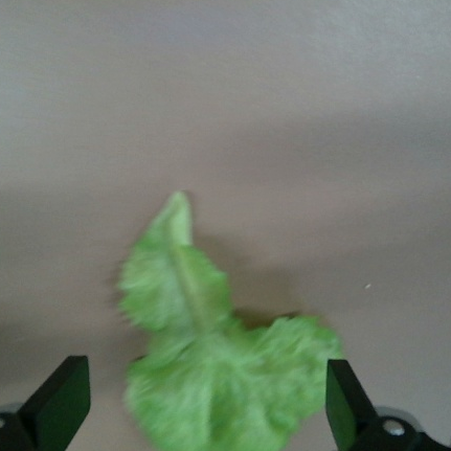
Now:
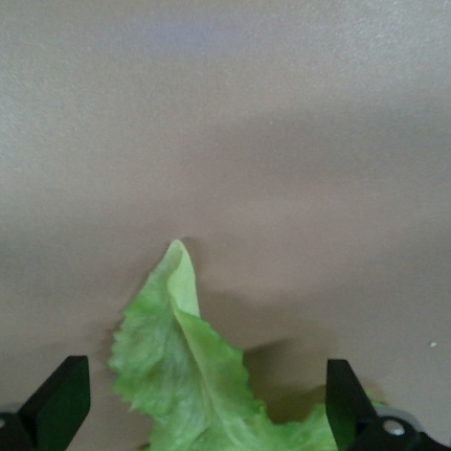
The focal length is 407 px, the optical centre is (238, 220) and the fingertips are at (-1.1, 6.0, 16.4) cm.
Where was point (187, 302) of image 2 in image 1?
[184, 240]
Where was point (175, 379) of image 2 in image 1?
[170, 300]
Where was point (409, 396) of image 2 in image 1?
[347, 325]
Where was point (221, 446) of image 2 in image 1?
[201, 357]
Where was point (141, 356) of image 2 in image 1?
[144, 281]
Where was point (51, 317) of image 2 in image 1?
[74, 249]
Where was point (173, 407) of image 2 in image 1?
[167, 323]
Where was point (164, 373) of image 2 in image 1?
[162, 296]
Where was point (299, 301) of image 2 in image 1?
[269, 247]
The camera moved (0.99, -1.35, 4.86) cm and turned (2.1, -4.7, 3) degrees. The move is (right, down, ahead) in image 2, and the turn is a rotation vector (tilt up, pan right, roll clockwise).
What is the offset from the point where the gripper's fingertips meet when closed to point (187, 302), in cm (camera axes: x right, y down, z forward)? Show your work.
Same point in image 1: (184, 240)
Lens distortion: small
With the camera's turn undone = (184, 240) rotated by (-2.1, 4.7, -3) degrees = (219, 257)
Parallax in y = 257 - 302 = -45 px
Pixels from centre = 257 - 220 = 37 px
Depth = (focal length * move down - pixels from centre * move ahead) / parallax = (407 * (-1.35) - 37 * 4.86) / (-45) = (-549.45 - 179.82) / (-45) = -729.27 / (-45) = 16.2 cm
Right of the camera = (x - centre x) * depth / focal length = (187 - 238) * 16.2 / 407 = -2.0 cm
Down from the camera = (y - centre y) * depth / focal length = (302 - 220) * 16.2 / 407 = 3.3 cm
Offset = (right, down, depth) - fingertips = (-2.0, 3.3, 16.2) - (-1.1, 6.0, 16.4) = (-0.9, -2.7, -0.2) cm
Would the fingertips close on that exact spot? no
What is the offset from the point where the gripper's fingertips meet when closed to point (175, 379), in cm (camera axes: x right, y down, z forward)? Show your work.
Same point in image 1: (170, 300)
Lens distortion: small
With the camera's turn undone = (170, 300) rotated by (-2.1, 4.7, -3) degrees = (208, 317)
Parallax in y = 317 - 379 = -62 px
Pixels from centre = 317 - 220 = 97 px
Depth = (focal length * move down - pixels from centre * move ahead) / parallax = (407 * (-1.35) - 97 * 4.86) / (-62) = (-549.45 - 471.42) / (-62) = -1020.87 / (-62) = 16.5 cm
Right of the camera = (x - centre x) * depth / focal length = (175 - 238) * 16.5 / 407 = -2.6 cm
Down from the camera = (y - centre y) * depth / focal length = (379 - 220) * 16.5 / 407 = 6.4 cm
Offset = (right, down, depth) - fingertips = (-2.6, 6.4, 16.5) - (-1.1, 6.0, 16.4) = (-1.5, 0.4, 0.1) cm
Would the fingertips close on that exact spot? yes
